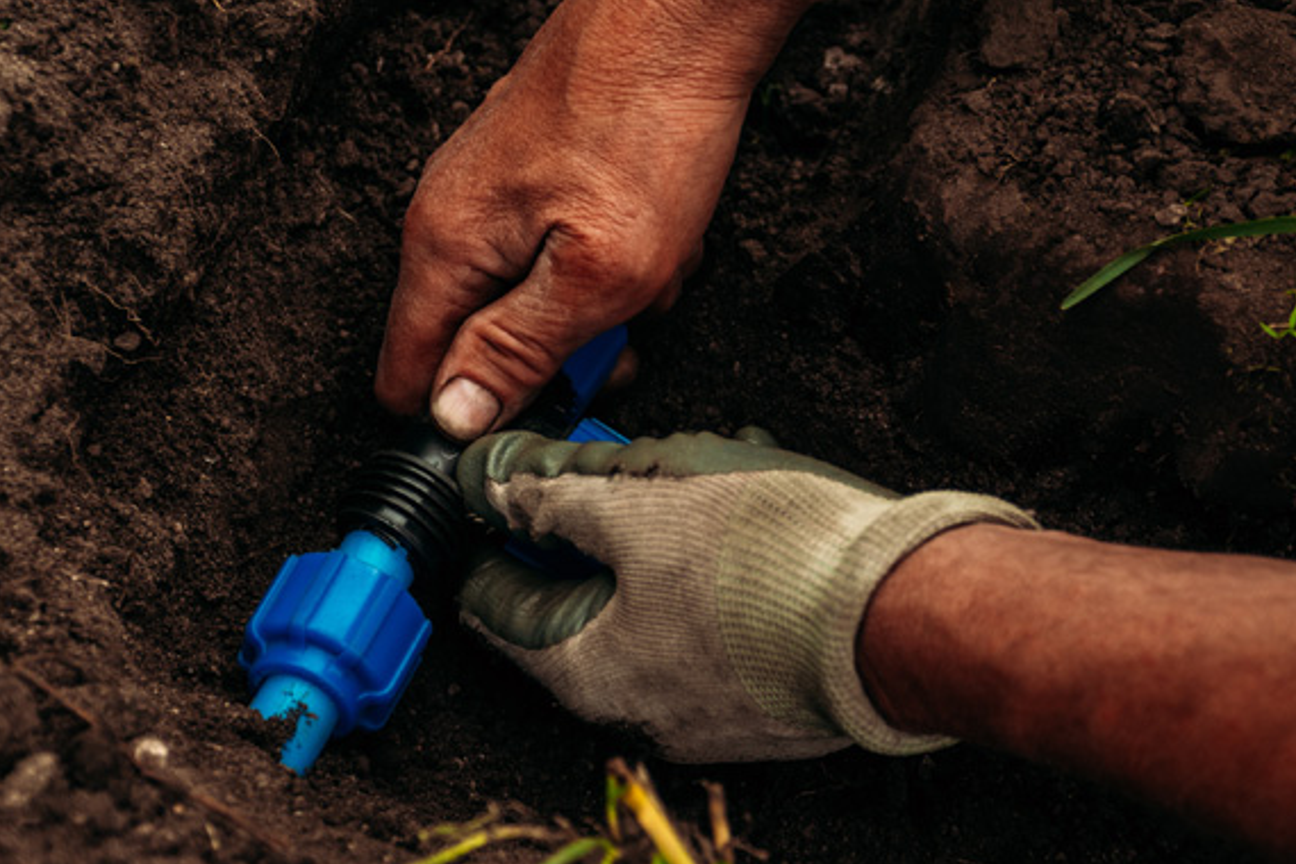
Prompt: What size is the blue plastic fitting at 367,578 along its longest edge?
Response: 0.179 m.

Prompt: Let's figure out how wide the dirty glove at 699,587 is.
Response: 0.105 m.

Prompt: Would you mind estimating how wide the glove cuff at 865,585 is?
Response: 0.076 m.

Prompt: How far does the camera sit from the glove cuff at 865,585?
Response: 0.401 m.

